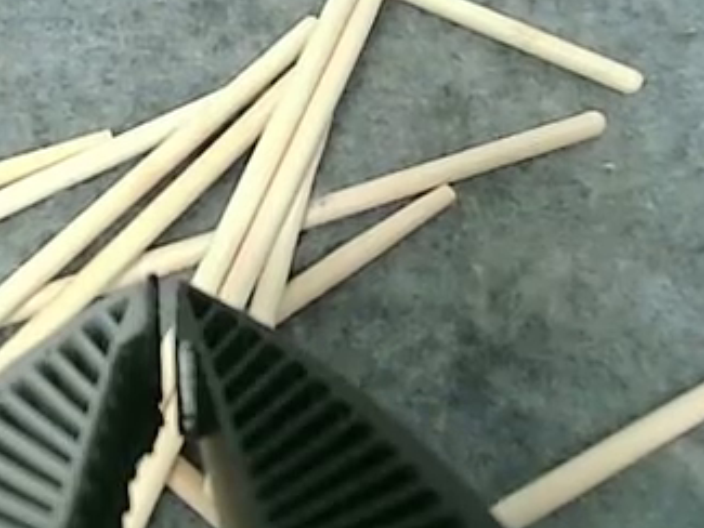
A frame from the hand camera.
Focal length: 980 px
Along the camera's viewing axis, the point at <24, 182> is 166 millimeters out.
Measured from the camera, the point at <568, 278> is 178 millimeters away.
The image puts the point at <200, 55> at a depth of 182 millimeters.
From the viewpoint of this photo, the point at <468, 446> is 166 millimeters away.
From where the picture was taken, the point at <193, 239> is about 166 millimeters away.
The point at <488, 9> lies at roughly 190 millimeters from the camera.
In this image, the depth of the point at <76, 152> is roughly 170 millimeters.
